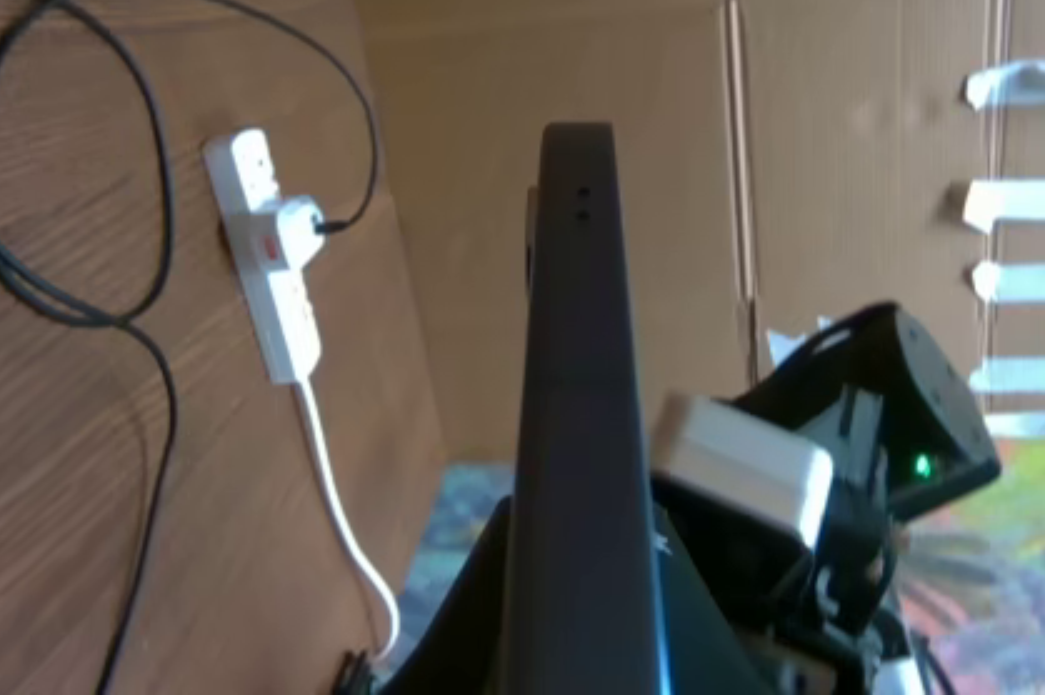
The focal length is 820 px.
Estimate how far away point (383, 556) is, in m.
0.874
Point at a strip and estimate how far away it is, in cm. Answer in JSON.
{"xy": [1003, 198], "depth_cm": 99.9}
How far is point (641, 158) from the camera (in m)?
1.007
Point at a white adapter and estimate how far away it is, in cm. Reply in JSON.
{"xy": [271, 223], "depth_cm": 61.2}
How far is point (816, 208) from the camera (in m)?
1.014
